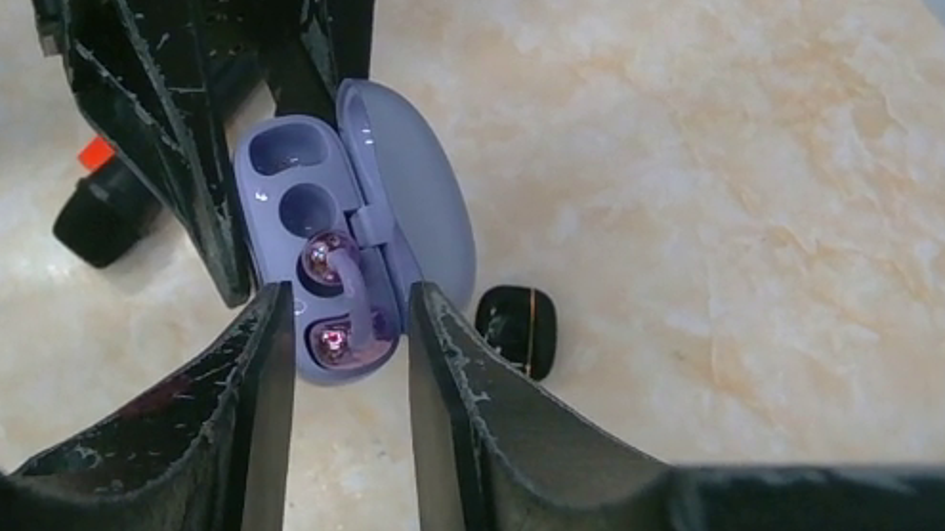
Q1. Camera-to-charging case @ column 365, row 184 range? In millimetres, please.
A1. About 188 millimetres

